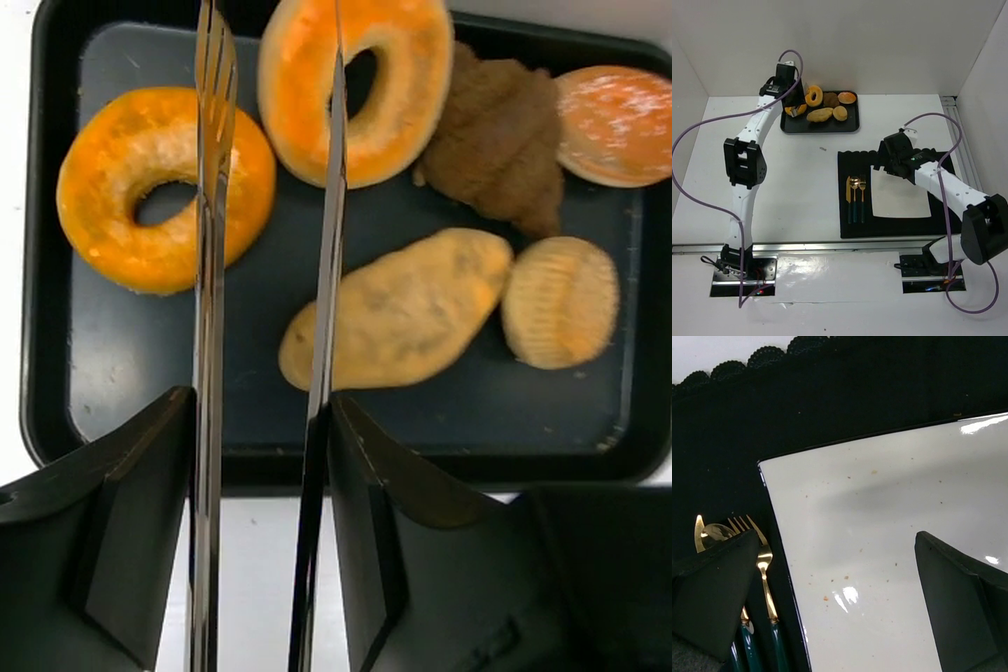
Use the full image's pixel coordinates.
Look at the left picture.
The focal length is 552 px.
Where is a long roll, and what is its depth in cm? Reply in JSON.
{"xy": [406, 308], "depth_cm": 25.0}
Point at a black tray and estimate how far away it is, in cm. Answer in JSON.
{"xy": [43, 280], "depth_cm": 24.3}
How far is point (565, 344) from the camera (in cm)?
26.1
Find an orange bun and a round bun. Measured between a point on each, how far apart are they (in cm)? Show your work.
Orange bun: at (627, 123), depth ≈ 26.3 cm
Round bun: at (561, 301), depth ≈ 25.6 cm
Offset across the image ≈ 9.4 cm
Depth offset = 26.3 - 25.6 = 0.7 cm
Straight-line distance = √(offset across the image² + depth offset²) = √(9.4² + 0.7²) = 9.4 cm
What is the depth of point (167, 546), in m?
0.121
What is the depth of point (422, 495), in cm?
7.8
